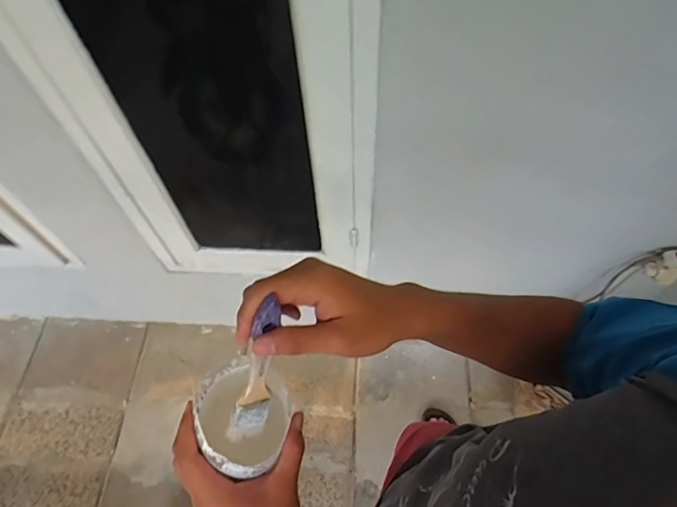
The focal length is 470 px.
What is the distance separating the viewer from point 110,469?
5.129 feet

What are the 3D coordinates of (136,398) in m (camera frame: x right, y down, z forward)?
(-0.730, 0.523, 1.691)

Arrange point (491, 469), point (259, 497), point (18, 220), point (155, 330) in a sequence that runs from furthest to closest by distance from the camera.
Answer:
1. point (155, 330)
2. point (18, 220)
3. point (259, 497)
4. point (491, 469)

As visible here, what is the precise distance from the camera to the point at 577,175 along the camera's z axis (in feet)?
3.316

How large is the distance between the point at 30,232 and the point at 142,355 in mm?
654

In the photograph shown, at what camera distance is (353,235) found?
120.2 centimetres

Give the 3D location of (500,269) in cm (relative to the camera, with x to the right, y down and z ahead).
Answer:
(48.8, 4.8, 140.5)

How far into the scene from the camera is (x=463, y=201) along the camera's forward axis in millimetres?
1215

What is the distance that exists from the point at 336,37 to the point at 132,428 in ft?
4.897

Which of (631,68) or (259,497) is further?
(631,68)

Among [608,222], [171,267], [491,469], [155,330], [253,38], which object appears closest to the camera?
[491,469]

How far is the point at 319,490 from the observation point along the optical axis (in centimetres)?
152.7

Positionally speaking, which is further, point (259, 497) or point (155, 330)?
point (155, 330)

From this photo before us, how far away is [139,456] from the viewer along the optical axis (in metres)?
1.610

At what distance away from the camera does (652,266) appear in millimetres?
1183

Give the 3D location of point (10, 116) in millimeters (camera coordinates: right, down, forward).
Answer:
(-636, -266, 913)

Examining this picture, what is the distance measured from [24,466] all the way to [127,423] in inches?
14.62

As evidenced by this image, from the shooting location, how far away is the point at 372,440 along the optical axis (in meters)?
1.614

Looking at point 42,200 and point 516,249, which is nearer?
point 42,200

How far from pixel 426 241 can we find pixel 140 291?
3.216 feet

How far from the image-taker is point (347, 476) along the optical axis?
1.548 m

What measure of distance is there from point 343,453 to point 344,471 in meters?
0.056

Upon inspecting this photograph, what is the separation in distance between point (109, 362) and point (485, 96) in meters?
1.629
